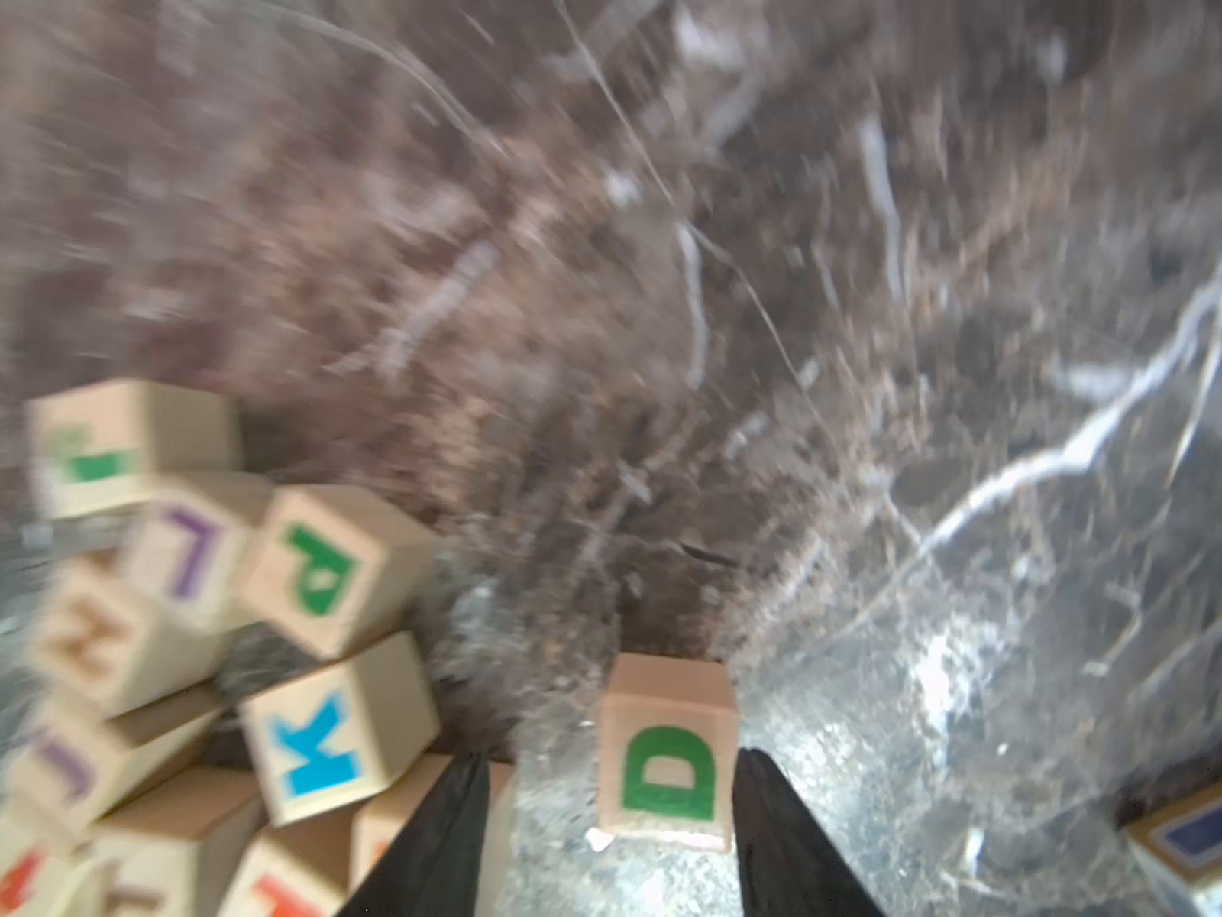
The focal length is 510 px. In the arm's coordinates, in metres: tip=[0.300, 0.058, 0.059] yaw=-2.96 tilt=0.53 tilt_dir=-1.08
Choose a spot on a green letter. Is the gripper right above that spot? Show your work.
Green letter: pixel (663, 740)
Where the gripper would land: (626, 718)
Error right in the picture ≈ 0.008 m
Error up in the picture ≈ -0.005 m
Picture right, in the arm's axes = (cos(yaw), sin(yaw)) = (cos(-2.96), sin(-2.96)) = (-0.984, -0.181)
Picture up, in the arm's axes = (-sin(yaw), cos(yaw)) = (0.181, -0.984)
Move = error right · picture right + error up · picture up = 0.008 · (-0.984, -0.181) + (-0.005) · (0.181, -0.984) = (-0.009, 0.003) m
Goal = tip + move = (0.300, 0.058) + (-0.009, 0.003) = (0.291, 0.061) m
Distance to move = √((-0.009)² + 0.003²) = 0.009 m
Lined up (within 0.02 m)? 0.009 < 0.02, so yes
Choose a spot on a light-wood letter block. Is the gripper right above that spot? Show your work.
Light-wood letter block: pixel (337, 730)
Where the gripper would land: (626, 718)
Error right in the picture ≈ -0.069 m
Error up in the picture ≈ -0.008 m
Picture right, in the arm's axes = (cos(yaw), sin(yaw)) = (cos(-2.96), sin(-2.96)) = (-0.984, -0.181)
Picture up, in the arm's axes = (-sin(yaw), cos(yaw)) = (0.181, -0.984)
Move = error right · picture right + error up · picture up = -0.069 · (-0.984, -0.181) + (-0.008) · (0.181, -0.984) = (0.066, 0.020) m
Goal = tip + move = (0.300, 0.058) + (0.066, 0.020) = (0.366, 0.078) m
Distance to move = √(0.066² + 0.020²) = 0.069 m
Lined up (within 0.02 m)? 0.069 ≥ 0.02, so no
